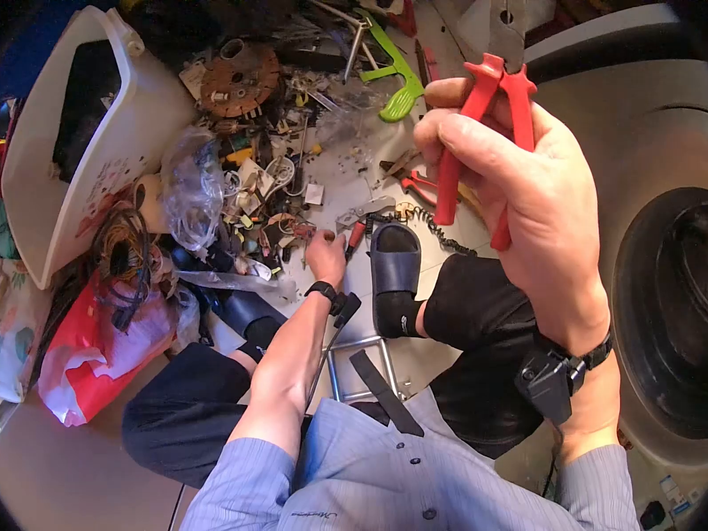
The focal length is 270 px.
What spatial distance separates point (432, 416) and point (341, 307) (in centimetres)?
23.8

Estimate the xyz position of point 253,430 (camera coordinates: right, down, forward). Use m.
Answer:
(-0.112, 0.183, 0.248)

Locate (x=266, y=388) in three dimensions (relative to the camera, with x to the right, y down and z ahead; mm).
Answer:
(-109, 152, 303)

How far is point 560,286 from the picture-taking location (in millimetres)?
112

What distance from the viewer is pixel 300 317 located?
0.414 m

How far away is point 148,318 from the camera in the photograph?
0.467 metres

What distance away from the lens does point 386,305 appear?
56.7cm

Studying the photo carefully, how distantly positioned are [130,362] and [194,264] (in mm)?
277

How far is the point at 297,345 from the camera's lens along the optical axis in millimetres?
366

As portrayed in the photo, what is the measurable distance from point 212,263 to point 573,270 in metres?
0.639

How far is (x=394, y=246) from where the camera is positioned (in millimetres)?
578

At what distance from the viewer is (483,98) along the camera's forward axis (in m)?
0.111

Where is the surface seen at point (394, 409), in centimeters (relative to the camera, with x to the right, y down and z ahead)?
(6.2, 21.7, 36.8)

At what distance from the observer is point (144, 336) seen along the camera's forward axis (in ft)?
1.417

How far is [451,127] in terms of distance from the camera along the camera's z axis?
0.115 meters
